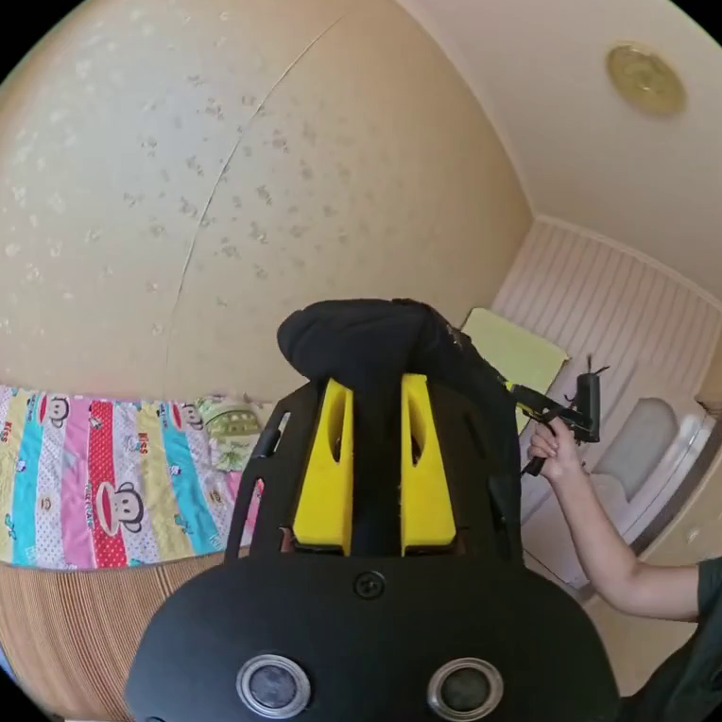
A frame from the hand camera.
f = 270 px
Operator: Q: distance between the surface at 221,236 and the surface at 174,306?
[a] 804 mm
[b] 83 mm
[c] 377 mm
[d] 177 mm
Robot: c
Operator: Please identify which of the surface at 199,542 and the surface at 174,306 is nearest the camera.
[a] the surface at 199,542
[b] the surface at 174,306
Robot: a
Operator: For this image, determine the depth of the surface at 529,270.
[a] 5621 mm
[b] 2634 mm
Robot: b
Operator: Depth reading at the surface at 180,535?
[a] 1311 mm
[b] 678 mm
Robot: b
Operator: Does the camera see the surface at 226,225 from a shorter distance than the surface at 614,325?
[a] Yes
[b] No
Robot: a
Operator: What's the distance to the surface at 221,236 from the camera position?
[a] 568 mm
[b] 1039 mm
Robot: b
